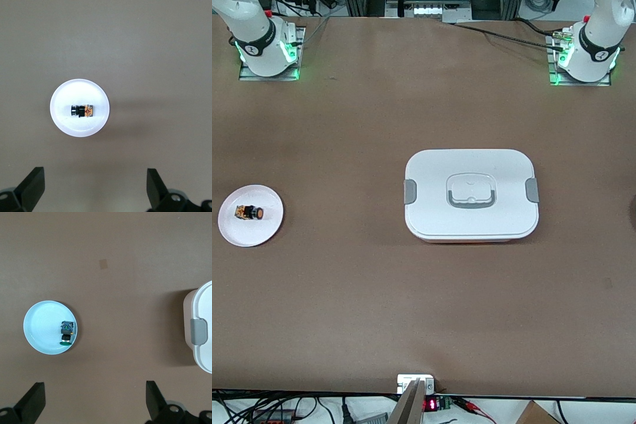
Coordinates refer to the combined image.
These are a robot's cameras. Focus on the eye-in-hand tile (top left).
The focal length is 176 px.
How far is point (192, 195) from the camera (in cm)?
63.4
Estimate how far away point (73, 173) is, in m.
0.606
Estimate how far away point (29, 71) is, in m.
0.537
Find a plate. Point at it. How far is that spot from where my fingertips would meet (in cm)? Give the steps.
Where the fingertips would meet: at (97, 172), depth ≈ 16.4 cm
Plate: at (64, 117), depth ≈ 56.1 cm
Ahead = object depth - fingertip depth = 56.1 - 16.4 = 39.7 cm
Right of the fingertips ≈ -13.0 cm
Down from the fingertips ≈ -3.2 cm
Distance = √(ahead² + right² + down²) = √(39.7² + (-13.0)² + (-3.2)²) = 41.9 cm
